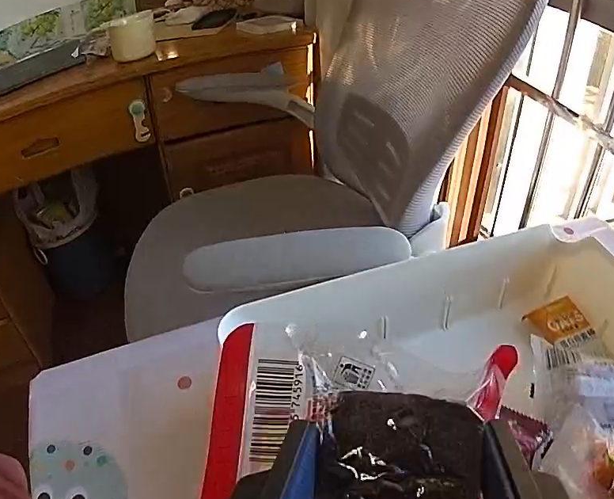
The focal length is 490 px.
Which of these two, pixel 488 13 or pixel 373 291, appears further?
pixel 488 13

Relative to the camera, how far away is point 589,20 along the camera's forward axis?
0.58m

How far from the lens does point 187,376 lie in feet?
1.28

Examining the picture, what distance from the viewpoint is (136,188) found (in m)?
1.35

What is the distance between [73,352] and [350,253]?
110.2 cm

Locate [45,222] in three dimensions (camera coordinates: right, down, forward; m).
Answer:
(-0.766, -0.100, 1.277)

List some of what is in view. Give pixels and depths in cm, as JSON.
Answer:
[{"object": "brownie", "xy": [399, 480], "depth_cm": 9.6}]

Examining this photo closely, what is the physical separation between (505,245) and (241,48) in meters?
0.72

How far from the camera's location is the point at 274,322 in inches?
13.35

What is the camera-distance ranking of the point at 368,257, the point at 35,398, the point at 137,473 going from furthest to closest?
1. the point at 368,257
2. the point at 35,398
3. the point at 137,473

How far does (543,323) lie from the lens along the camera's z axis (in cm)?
37.8

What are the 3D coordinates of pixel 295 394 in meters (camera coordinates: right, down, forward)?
(-0.004, 0.039, 0.130)

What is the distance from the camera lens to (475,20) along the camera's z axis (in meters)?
0.50

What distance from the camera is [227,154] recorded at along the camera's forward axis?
1.03 m

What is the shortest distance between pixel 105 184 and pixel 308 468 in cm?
139.6

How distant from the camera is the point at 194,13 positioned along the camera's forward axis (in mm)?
1107

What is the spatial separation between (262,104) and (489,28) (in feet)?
1.94

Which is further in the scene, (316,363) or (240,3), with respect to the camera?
(240,3)
